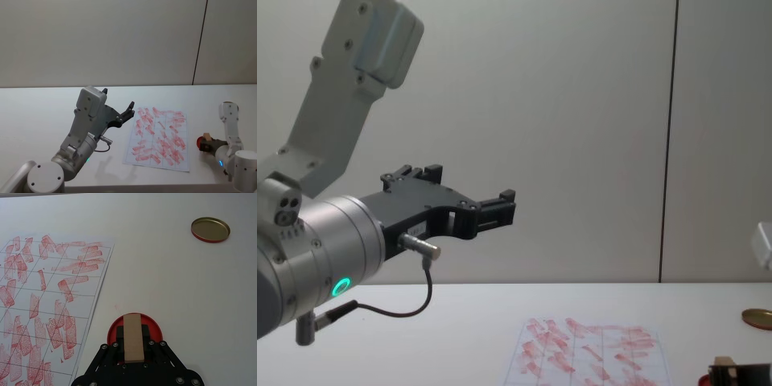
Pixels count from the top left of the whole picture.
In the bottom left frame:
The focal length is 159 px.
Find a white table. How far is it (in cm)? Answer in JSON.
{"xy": [172, 273], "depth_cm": 24.2}
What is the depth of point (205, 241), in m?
0.27
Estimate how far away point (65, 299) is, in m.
0.22
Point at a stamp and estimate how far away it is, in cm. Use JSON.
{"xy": [133, 343], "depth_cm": 15.1}
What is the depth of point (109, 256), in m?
0.26
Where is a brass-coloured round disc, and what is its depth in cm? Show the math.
Pixel: (210, 229)
Edge pixels: (191, 229), (230, 229)
Apparent size = 230 − 191 = 39 px
Actual size ≈ 6.9 cm
Depth = focal length × actual size ÷ apparent size = 159 × 6.9 ÷ 39 = 28.1 cm
